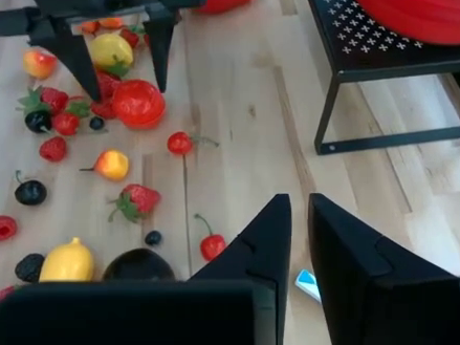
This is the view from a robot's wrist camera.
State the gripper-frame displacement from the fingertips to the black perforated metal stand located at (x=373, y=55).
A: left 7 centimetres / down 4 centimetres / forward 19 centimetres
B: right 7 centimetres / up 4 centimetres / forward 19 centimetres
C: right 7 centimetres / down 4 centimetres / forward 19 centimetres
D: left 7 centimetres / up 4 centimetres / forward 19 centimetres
B
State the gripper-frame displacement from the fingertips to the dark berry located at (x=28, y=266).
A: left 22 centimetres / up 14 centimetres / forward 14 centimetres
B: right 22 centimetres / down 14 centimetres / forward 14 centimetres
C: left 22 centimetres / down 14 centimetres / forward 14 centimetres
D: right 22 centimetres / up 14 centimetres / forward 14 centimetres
C
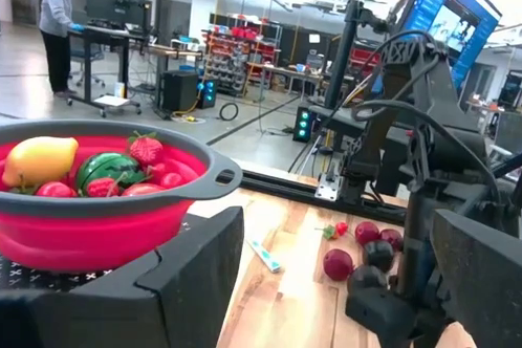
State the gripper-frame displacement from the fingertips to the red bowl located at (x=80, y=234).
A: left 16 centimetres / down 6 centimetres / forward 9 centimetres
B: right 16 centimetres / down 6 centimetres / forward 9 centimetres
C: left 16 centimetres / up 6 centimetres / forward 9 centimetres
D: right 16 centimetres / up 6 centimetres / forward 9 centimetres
A
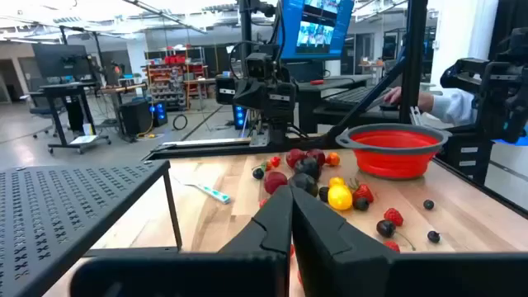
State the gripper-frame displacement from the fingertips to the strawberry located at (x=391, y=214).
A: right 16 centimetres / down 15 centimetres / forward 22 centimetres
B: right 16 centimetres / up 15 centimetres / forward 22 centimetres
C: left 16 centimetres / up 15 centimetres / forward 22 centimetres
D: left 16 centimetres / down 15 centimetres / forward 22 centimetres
A
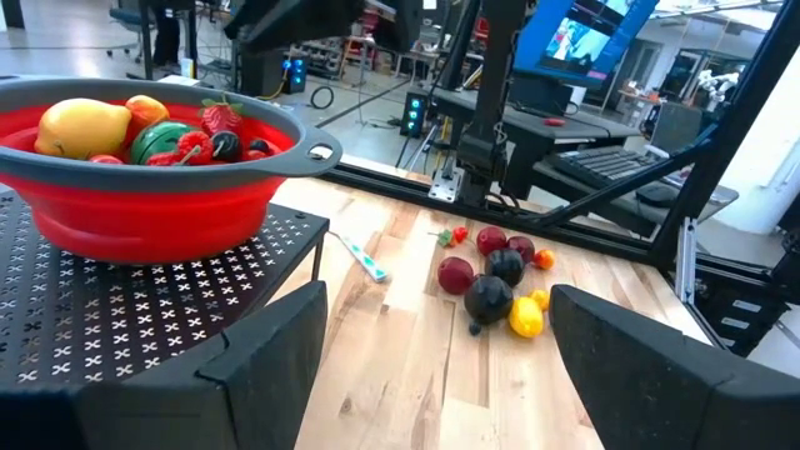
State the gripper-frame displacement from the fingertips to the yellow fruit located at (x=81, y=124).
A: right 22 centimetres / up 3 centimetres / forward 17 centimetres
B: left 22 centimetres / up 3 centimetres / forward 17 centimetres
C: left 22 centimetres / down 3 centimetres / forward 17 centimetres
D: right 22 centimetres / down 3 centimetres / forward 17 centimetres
B
